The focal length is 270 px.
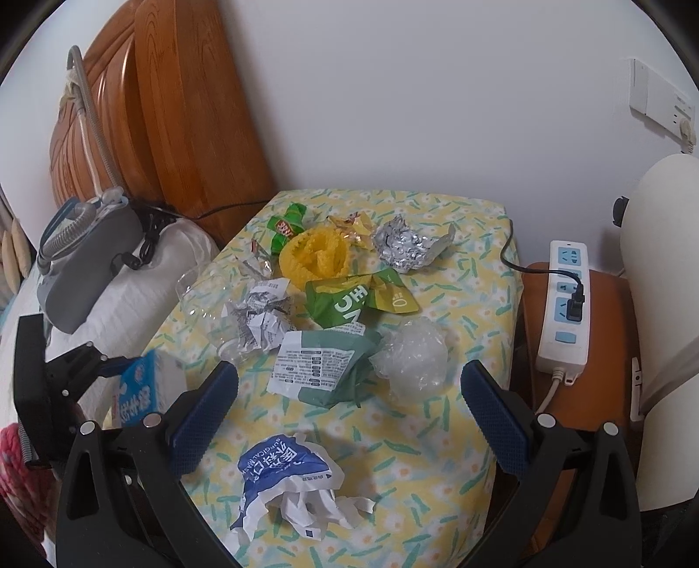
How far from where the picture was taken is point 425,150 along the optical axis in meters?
0.359

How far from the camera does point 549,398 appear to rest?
0.637ft

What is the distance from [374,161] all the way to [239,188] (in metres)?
0.233

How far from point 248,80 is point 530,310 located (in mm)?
567

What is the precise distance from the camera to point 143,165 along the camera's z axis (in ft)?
1.102

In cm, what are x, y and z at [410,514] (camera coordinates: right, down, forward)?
(4.2, 15.8, 13.4)

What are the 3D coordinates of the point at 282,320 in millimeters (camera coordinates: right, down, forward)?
(-57, 29, 227)

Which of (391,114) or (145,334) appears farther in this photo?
(391,114)

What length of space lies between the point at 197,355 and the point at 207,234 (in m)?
0.235

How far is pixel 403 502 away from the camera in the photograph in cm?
14.1

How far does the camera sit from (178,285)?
1.135 feet

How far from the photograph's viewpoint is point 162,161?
13.48 inches

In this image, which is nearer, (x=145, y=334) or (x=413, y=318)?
(x=413, y=318)

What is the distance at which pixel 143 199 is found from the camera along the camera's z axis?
1.230ft

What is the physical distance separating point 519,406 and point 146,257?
443mm

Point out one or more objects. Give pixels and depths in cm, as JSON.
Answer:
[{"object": "crumpled blue mask wrapper", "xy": [293, 485], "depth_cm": 11.9}, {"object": "bubble-wrap ball", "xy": [411, 358], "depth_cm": 16.4}, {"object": "green-and-white pouch", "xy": [323, 367], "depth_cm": 18.5}]

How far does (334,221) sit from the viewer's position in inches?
12.05

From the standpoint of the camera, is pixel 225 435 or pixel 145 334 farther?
pixel 145 334
